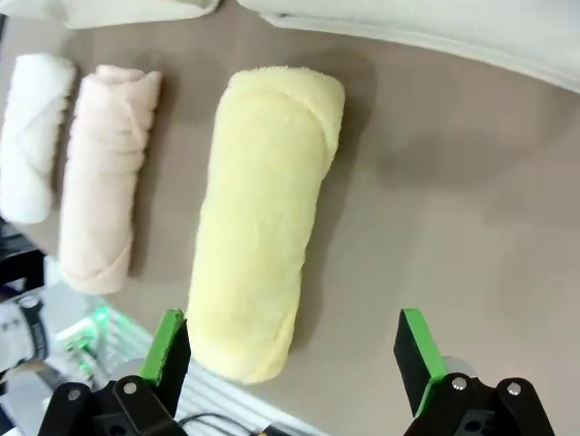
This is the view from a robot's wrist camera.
### I want to know how far the point at x=157, y=185 is from the camera. [inches] Tell me briefly.
Estimated at 13 in.

### Check if the pale yellow towel at x=266, y=203 is closer to camera than the point at x=67, y=75.
yep

### What's the distance to the point at x=195, y=115 from the camera position? [inches] Tell me briefly.
The point at x=195, y=115 sits about 12 in away.

### What's the camera depth reading for the point at x=367, y=111? [inches] Tell me briefly.
It's roughly 9 in from the lens.

